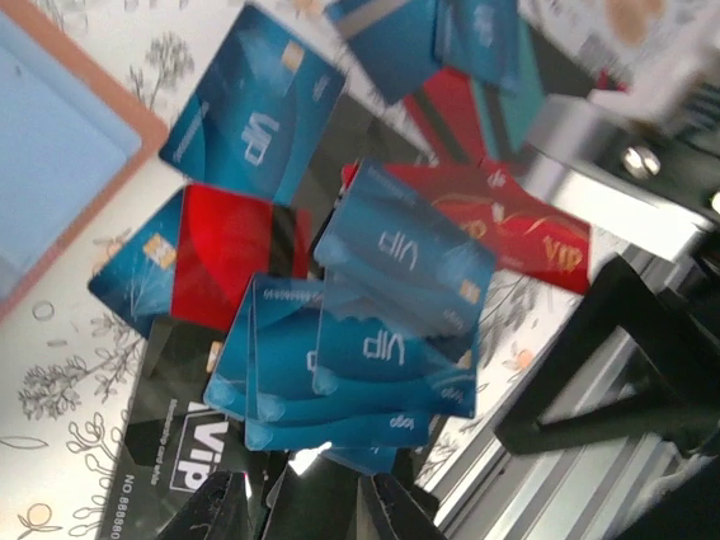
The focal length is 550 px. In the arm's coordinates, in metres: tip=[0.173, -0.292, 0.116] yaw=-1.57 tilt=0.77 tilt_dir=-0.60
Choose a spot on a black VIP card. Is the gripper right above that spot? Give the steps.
Black VIP card: pixel (182, 445)
Spot straight below the gripper: (160, 454)
Offset right in the image: about 0.008 m
Offset up in the image: about 0.002 m
Image right, in the arm's axes = (cos(yaw), sin(yaw)) = (cos(-1.57), sin(-1.57)) = (0.001, -1.000)
Image up, in the arm's axes = (-sin(yaw), cos(yaw)) = (1.000, 0.001)
Move = offset right * image right + offset up * image up = 0.008 * (0.001, -1.000) + 0.002 * (1.000, 0.001) = (0.002, -0.008) m
New position = tip + move = (0.173, -0.292) + (0.002, -0.008) = (0.175, -0.300) m
Length of the move = sqrt(0.002^2 + (-0.008)^2) = 0.008 m
Lined up (within 0.02 m)? 0.008 < 0.02, so yes
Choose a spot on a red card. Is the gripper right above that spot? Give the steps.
Red card: pixel (245, 235)
Spot straight below the gripper: (160, 454)
Offset right in the image: about 0.030 m
Offset up in the image: about 0.080 m
Image right, in the arm's axes = (cos(yaw), sin(yaw)) = (cos(-1.57), sin(-1.57)) = (0.001, -1.000)
Image up, in the arm's axes = (-sin(yaw), cos(yaw)) = (1.000, 0.001)
Move = offset right * image right + offset up * image up = 0.030 * (0.001, -1.000) + 0.080 * (1.000, 0.001) = (0.080, -0.030) m
New position = tip + move = (0.173, -0.292) + (0.080, -0.030) = (0.253, -0.322) m
Length of the move = sqrt(0.080^2 + (-0.030)^2) = 0.085 m
Lined up (within 0.02 m)? 0.085 >= 0.02, so no
